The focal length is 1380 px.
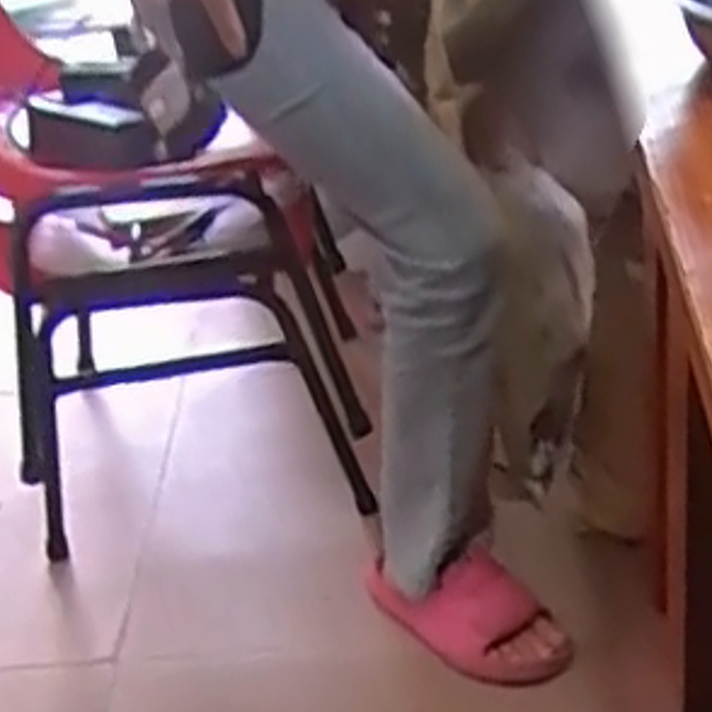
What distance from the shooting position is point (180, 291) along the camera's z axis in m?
1.39

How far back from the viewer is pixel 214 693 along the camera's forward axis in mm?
1398

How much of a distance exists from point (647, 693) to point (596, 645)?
0.215ft

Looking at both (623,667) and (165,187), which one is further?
(165,187)

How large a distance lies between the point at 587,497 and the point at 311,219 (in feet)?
1.42

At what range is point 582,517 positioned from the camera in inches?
59.39

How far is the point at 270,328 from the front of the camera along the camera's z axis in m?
1.40

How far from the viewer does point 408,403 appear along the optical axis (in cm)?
131.6

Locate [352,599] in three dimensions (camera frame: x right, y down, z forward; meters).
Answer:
(-0.004, 0.248, 1.397)

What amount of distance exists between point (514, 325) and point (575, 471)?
33.9 cm

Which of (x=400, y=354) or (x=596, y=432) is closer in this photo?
(x=400, y=354)

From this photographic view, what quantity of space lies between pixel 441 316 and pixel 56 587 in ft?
1.80

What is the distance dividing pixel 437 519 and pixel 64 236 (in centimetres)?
51.8

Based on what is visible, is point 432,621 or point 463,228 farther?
point 432,621

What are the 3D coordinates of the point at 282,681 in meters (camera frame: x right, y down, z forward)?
(-0.074, 0.328, 1.378)

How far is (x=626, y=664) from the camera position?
4.172 feet

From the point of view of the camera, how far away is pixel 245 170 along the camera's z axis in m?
1.36

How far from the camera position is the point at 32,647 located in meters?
1.51

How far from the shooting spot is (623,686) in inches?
49.76

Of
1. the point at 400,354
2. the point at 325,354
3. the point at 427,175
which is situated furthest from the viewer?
the point at 325,354

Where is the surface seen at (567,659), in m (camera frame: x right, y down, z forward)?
(0.201, 0.289, 1.291)

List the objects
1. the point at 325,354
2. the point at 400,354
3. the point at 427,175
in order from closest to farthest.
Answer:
the point at 427,175
the point at 400,354
the point at 325,354

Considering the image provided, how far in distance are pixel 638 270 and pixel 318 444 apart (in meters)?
0.48
